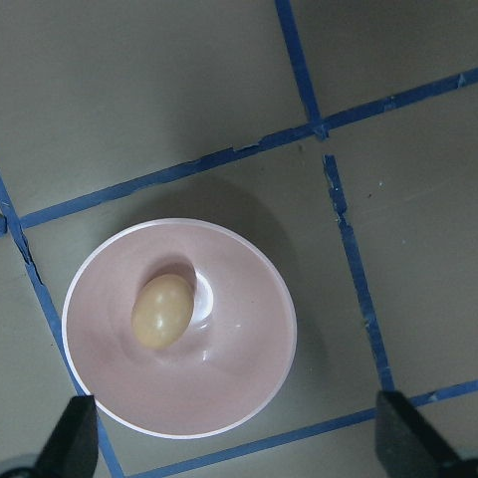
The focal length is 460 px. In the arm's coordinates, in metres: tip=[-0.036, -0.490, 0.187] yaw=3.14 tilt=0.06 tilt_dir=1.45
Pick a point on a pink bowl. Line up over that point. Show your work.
Pink bowl: pixel (195, 388)
Going straight down, the gripper lands at: (217, 274)
Offset right in the image ≈ -0.017 m
Offset up in the image ≈ -0.081 m
Image right, in the arm's axes = (cos(yaw), sin(yaw)) = (cos(3.14), sin(3.14)) = (-1.000, 0.002)
Image up, in the arm's axes = (-sin(yaw), cos(yaw)) = (-0.002, -1.000)
Move = offset right × image right + offset up × image up = -0.017 × (-1.000, 0.002) + (-0.081) × (-0.002, -1.000) = (0.017, 0.081) m
Target = tip + move = (-0.036, -0.490) + (0.017, 0.081) = (-0.019, -0.409) m
Distance to move = √(0.017² + 0.081²) = 0.083 m
Lined up to begin with (within 0.02 m)? 0.083 ≥ 0.02, so no
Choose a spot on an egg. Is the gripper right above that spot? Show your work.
Egg: pixel (164, 306)
Going straight down, the gripper lands at: (217, 274)
Offset right in the image ≈ -0.038 m
Offset up in the image ≈ -0.018 m
Image right, in the arm's axes = (cos(yaw), sin(yaw)) = (cos(3.14), sin(3.14)) = (-1.000, 0.002)
Image up, in the arm's axes = (-sin(yaw), cos(yaw)) = (-0.002, -1.000)
Move = offset right × image right + offset up × image up = -0.038 × (-1.000, 0.002) + (-0.018) × (-0.002, -1.000) = (0.038, 0.018) m
Target = tip + move = (-0.036, -0.490) + (0.038, 0.018) = (0.002, -0.472) m
Distance to move = √(0.038² + 0.018²) = 0.042 m
Lined up (within 0.02 m)? 0.042 ≥ 0.02, so no
